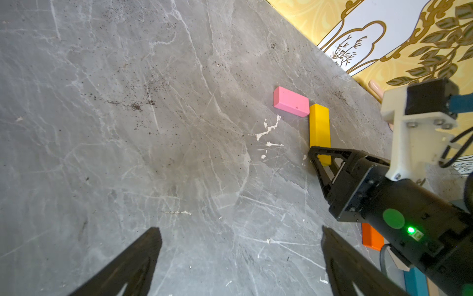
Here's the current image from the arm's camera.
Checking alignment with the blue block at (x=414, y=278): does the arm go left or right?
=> Right
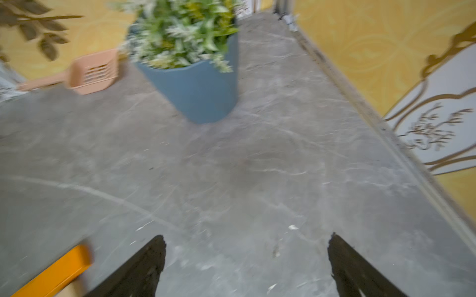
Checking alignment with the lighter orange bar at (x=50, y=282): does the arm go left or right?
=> Left
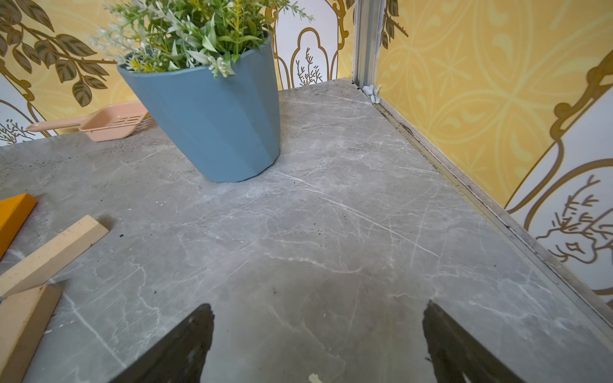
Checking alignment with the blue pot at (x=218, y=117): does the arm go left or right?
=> Left
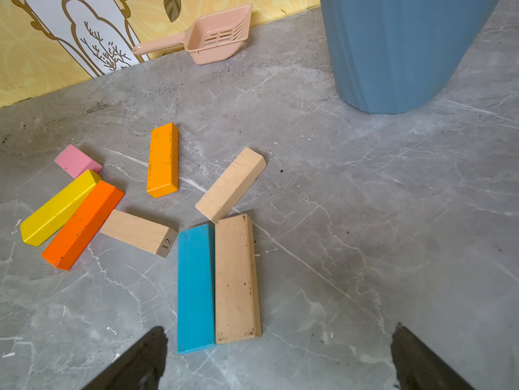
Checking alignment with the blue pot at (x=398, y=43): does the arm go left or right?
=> Right
